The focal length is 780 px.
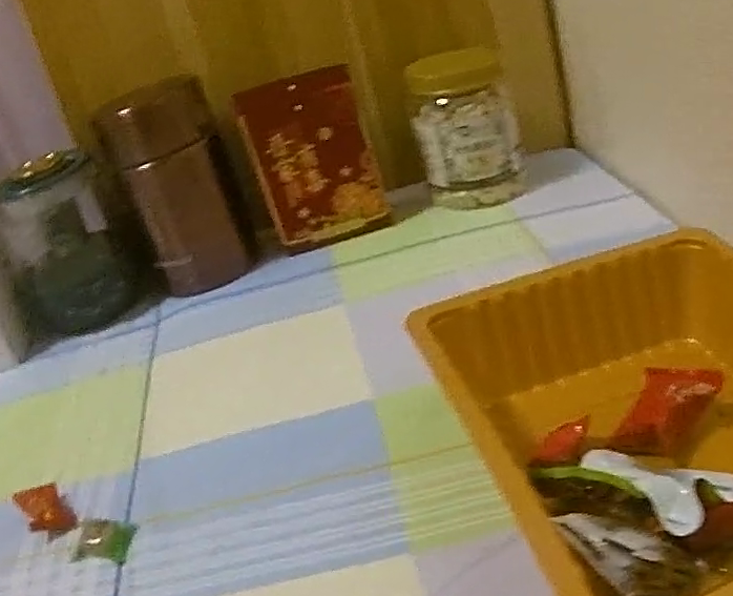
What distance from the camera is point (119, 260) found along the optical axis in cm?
73.5

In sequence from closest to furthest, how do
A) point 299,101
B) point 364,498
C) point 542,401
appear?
1. point 364,498
2. point 542,401
3. point 299,101

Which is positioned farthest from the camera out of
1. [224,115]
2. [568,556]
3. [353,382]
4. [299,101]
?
[224,115]

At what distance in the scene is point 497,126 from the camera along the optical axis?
0.724m

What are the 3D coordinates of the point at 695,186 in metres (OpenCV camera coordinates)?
(0.266, -0.099, 0.600)

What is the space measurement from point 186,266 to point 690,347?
1.497 feet

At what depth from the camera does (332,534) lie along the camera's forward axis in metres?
0.419

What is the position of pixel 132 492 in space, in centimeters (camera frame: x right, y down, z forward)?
(-15.7, 12.7, 50.1)

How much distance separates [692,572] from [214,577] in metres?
0.254

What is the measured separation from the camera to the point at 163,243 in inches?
28.52

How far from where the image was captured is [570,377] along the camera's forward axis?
19.22 inches

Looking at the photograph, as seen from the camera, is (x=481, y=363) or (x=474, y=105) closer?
(x=481, y=363)

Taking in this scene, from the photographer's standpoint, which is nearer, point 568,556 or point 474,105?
point 568,556

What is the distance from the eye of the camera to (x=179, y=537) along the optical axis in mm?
447

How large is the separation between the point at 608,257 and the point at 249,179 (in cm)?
41.0

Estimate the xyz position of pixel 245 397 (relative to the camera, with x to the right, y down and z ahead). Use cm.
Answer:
(-8.8, 7.2, 56.6)

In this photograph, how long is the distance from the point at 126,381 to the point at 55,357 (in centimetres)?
11.6

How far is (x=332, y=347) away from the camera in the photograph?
1.955 feet

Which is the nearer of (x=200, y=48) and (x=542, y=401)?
(x=542, y=401)

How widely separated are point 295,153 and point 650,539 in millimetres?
511

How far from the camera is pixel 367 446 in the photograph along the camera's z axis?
19.00 inches

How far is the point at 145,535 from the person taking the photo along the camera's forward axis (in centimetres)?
45.8

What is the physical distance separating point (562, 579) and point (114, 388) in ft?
1.492
